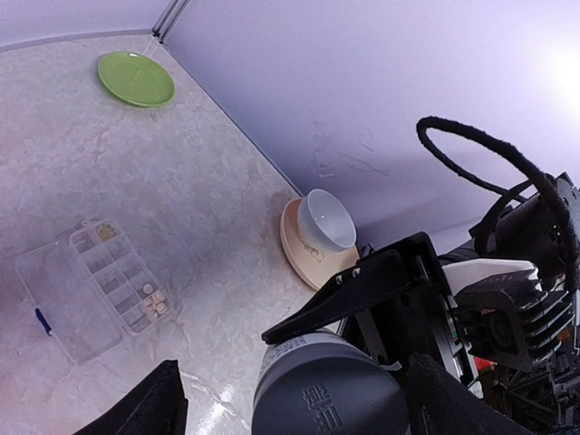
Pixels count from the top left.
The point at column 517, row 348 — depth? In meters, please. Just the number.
0.088
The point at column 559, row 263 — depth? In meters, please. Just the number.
0.149
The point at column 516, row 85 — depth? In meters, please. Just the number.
0.466
